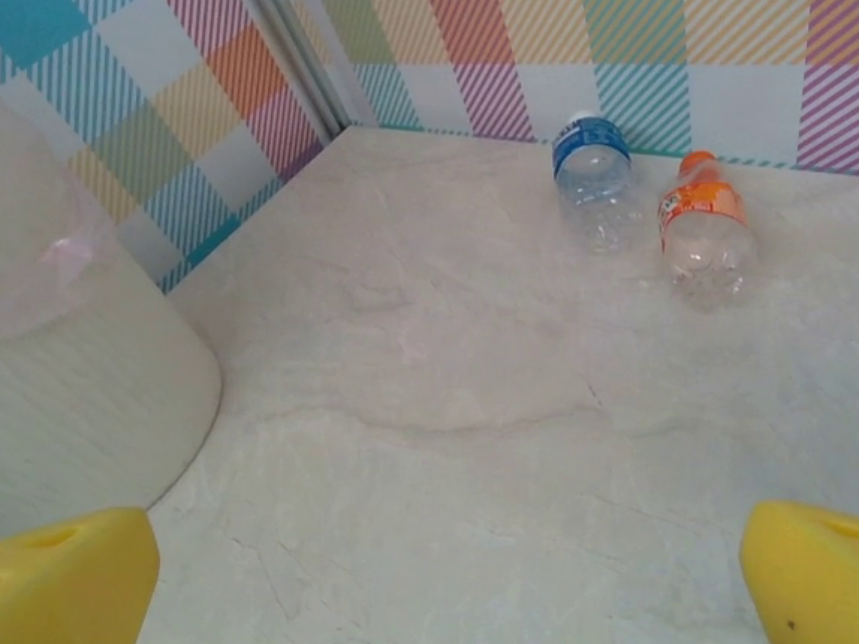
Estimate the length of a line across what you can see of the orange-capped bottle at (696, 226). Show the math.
True span ≈ 5.8 cm
Opposite edges: (660, 239), (744, 211)
Apparent span = √((744 − 660)² + (239 − 211)²) = 89 px
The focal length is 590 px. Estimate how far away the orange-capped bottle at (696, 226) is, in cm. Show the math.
Distance from the camera = focal length × true span / apparent span = 590 × 5.8 / 89 = 38.4 cm
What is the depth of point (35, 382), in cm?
38.4
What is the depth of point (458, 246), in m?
0.557
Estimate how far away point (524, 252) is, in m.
0.519
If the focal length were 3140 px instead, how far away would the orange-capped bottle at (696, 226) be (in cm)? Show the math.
Distance from the camera = focal length × true span / apparent span = 3140 × 5.8 / 89 = 204.6 cm
